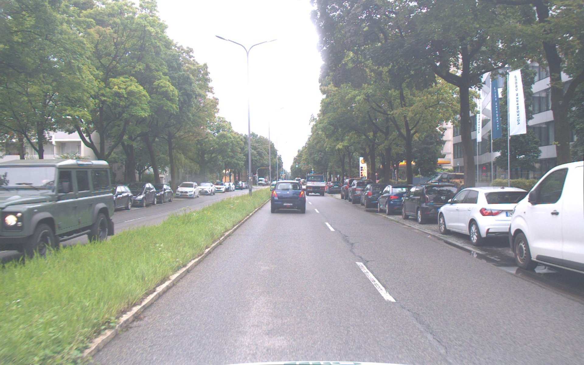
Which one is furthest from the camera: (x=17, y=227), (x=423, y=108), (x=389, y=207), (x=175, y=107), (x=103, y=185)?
(x=175, y=107)

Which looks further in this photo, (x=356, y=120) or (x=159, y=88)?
(x=356, y=120)

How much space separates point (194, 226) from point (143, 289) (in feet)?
20.6

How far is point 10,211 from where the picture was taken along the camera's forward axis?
28.2 feet

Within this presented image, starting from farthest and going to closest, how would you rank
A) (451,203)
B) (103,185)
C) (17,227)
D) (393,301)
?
(451,203), (103,185), (17,227), (393,301)

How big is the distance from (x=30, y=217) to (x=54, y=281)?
4282 mm

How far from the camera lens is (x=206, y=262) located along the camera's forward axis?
30.2 feet

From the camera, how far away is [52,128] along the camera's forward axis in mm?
25321

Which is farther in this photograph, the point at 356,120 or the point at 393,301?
the point at 356,120

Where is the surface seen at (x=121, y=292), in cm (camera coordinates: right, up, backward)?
(-190, -117, -533)

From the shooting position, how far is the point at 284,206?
2250 centimetres

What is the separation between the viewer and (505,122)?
150ft

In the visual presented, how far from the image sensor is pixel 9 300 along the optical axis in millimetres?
4748

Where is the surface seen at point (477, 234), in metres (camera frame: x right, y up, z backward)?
(4.59, -1.33, -12.51)

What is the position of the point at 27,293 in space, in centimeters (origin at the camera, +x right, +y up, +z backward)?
(-261, -106, -476)

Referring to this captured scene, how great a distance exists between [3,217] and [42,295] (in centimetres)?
518

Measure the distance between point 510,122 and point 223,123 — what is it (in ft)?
143

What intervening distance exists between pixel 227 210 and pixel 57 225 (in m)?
8.20

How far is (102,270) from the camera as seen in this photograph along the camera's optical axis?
5971 mm

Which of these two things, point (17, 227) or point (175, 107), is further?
point (175, 107)

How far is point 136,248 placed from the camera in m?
8.61

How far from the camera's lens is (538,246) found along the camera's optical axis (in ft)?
28.4

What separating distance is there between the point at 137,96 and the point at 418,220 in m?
24.9
